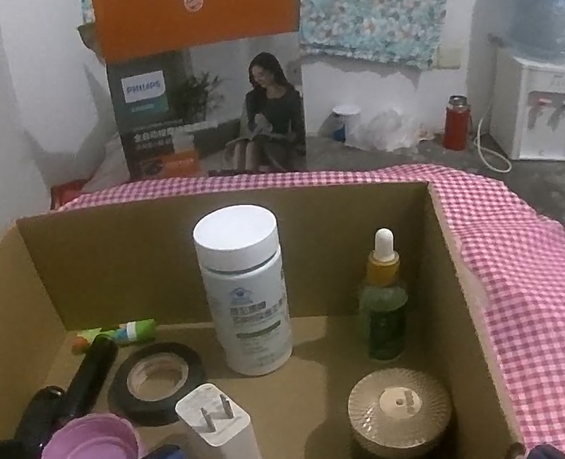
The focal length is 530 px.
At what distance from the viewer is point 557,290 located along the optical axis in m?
0.38

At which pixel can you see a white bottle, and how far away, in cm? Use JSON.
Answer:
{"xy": [244, 287], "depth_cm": 30.7}

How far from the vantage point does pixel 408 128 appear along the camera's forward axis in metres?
1.72

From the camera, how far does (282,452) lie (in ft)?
0.95

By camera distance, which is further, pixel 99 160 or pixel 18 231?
pixel 99 160

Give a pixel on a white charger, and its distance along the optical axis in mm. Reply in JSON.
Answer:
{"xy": [219, 431], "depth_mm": 255}

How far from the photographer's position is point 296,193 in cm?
34.2

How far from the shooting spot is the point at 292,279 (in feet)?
1.23

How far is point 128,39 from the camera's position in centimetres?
104.7

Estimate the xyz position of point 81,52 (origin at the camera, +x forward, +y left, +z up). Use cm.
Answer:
(162.8, 68.2, 61.2)

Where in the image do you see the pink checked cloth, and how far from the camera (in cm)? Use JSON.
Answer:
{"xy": [560, 379], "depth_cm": 30.6}

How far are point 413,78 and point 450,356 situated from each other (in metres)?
1.61

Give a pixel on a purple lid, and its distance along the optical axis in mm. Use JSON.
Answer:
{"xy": [89, 445], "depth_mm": 301}

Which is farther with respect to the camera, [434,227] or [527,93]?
[527,93]

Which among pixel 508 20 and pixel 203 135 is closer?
pixel 203 135

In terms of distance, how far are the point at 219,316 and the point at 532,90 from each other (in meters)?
1.48

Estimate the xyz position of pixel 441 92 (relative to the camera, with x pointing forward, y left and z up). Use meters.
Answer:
(1.737, -0.529, 0.487)

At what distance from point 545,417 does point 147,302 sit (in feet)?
0.96

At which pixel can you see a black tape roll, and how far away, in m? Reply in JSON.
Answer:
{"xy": [157, 379], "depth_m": 0.345}

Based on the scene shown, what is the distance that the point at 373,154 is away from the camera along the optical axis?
5.525ft

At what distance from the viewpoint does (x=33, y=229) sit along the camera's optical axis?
36.1cm

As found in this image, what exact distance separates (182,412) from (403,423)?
0.386 ft

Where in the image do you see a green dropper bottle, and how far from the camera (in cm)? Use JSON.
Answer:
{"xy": [385, 300], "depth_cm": 31.7}
